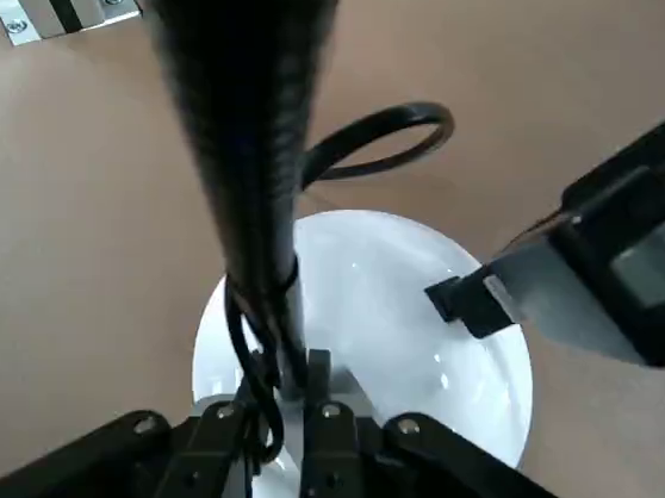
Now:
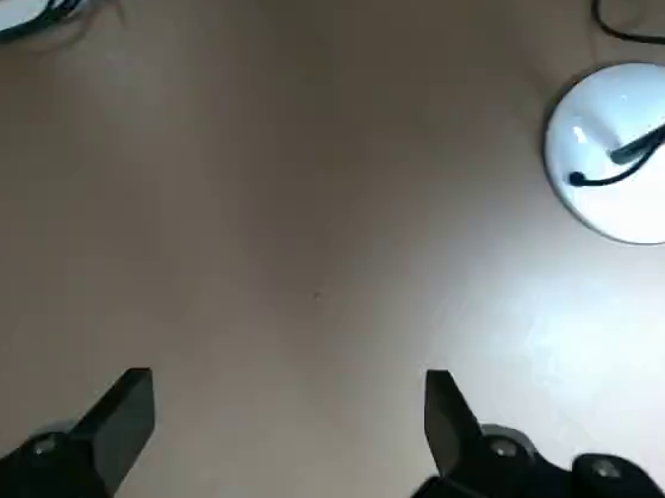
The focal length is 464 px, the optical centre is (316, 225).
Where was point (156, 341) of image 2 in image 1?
out of view
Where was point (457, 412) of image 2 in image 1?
on the gripper
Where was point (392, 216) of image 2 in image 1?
out of view
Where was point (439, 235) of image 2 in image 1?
out of view
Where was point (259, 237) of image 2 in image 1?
out of view
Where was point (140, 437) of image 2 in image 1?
on the gripper
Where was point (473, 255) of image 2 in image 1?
out of view
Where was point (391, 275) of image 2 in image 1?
out of view
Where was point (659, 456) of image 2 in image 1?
out of view
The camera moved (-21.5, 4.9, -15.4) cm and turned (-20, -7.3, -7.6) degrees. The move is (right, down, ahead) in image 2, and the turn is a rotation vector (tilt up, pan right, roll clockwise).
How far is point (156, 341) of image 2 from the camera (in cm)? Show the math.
In image 1: out of view, so can't triangulate
Depth ≈ 34.9 cm
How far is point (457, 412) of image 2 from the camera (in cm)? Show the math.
In image 1: it moves with the camera, so can't triangulate
Depth ≈ 11.1 cm
